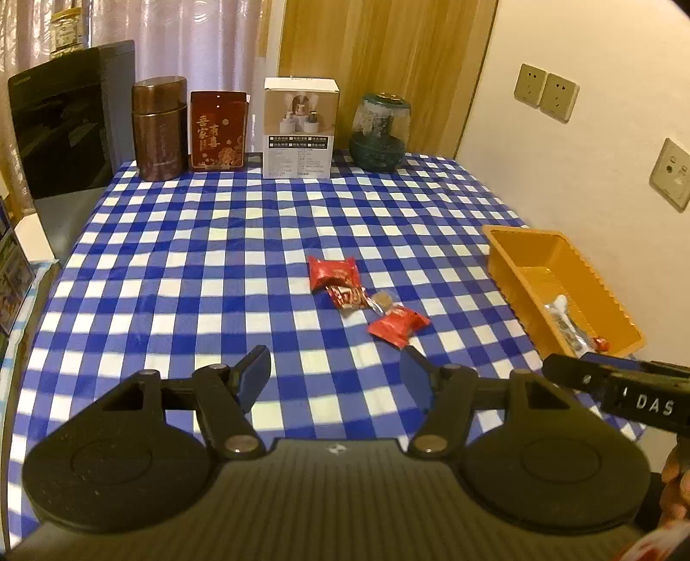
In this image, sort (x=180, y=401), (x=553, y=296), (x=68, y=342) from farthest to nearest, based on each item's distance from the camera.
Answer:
(x=553, y=296) → (x=68, y=342) → (x=180, y=401)

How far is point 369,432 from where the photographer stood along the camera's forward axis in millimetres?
271

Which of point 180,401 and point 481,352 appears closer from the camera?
point 180,401

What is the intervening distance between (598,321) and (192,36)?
1676mm

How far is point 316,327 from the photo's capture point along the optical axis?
0.359m

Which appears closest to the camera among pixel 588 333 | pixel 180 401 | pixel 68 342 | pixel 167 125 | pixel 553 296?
pixel 180 401

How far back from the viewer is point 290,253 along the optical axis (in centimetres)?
44.8

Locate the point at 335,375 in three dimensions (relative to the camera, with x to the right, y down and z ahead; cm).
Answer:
(0.0, 10.5, 31.6)

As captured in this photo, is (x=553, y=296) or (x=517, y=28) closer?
(x=553, y=296)

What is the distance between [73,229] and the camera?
709 millimetres

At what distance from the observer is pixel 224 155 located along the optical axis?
1.894 feet

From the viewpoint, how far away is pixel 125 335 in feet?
0.978

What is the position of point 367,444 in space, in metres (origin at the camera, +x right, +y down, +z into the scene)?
(0.007, 0.036, 0.060)

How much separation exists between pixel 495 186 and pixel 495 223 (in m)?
0.170

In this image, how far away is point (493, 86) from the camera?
64.0 centimetres

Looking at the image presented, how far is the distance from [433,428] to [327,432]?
23.2cm

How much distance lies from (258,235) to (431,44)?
0.605m

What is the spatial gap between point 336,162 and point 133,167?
458 millimetres

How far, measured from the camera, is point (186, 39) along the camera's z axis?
1.037 metres

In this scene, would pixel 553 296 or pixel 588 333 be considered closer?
pixel 588 333

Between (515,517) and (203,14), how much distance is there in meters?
1.600

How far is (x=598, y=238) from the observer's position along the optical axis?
444mm

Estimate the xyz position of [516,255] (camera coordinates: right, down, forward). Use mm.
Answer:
(306, -28, 483)
